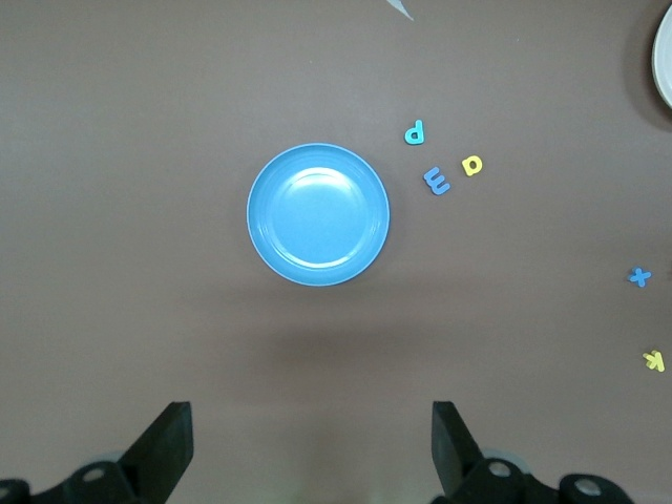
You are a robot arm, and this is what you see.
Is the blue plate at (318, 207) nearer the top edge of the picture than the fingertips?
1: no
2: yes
2
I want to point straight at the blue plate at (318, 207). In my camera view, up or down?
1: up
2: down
1
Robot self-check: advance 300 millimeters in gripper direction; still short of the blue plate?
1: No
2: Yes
2
